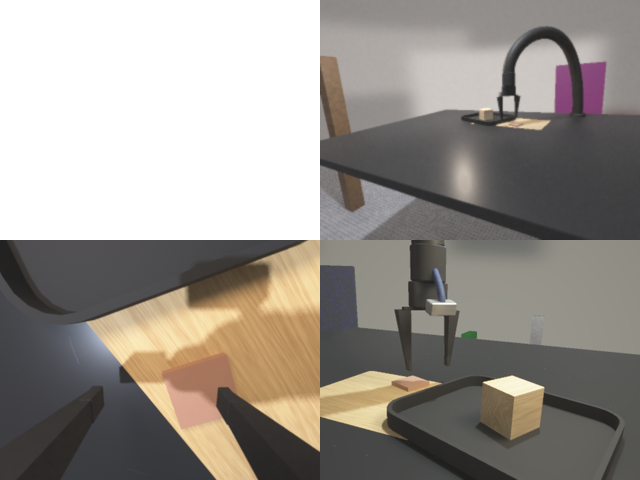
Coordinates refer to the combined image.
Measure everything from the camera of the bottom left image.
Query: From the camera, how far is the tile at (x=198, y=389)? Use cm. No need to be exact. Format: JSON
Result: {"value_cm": 15}
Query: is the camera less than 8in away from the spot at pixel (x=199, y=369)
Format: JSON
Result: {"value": true}
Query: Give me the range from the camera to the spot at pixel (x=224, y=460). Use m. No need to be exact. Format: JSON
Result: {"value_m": 0.18}
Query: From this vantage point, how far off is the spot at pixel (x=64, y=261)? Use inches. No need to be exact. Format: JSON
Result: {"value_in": 5}
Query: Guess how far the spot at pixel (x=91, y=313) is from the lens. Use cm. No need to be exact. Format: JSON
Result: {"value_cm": 13}
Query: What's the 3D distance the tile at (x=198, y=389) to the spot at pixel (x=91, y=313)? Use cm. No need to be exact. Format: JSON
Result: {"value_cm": 10}
